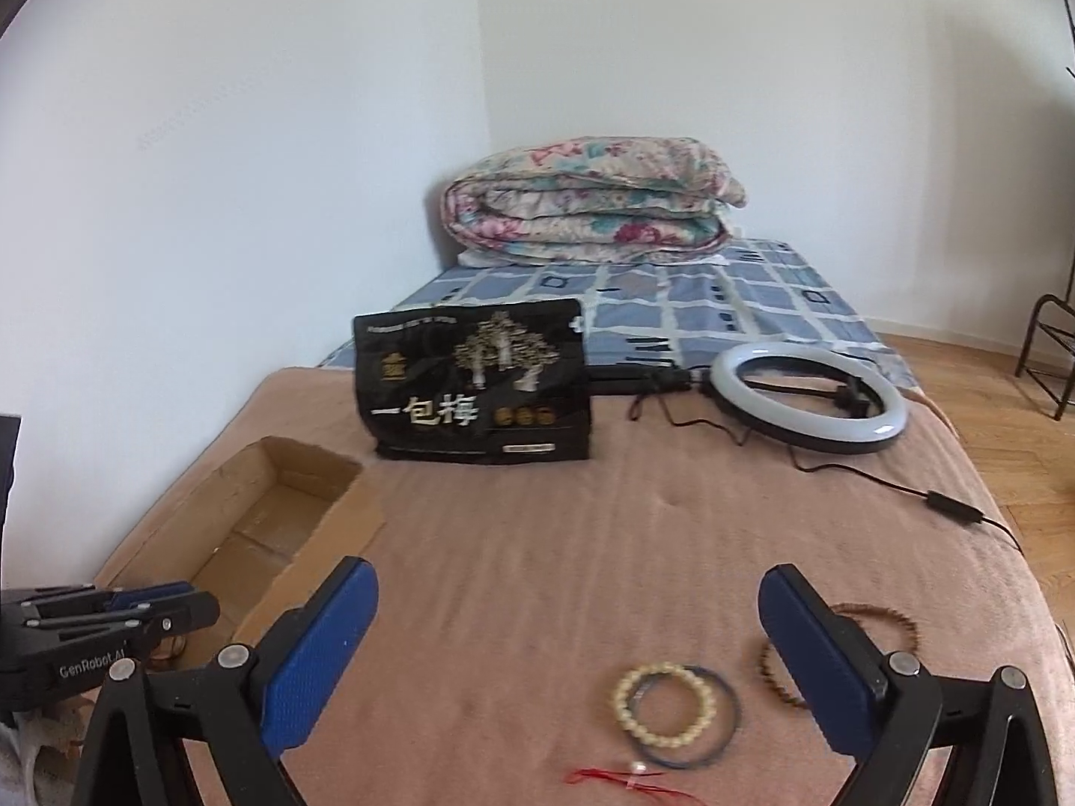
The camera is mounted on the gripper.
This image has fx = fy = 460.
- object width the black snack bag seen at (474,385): 15 cm
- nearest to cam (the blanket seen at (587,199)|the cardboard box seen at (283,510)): the cardboard box
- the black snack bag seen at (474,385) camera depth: 43 cm
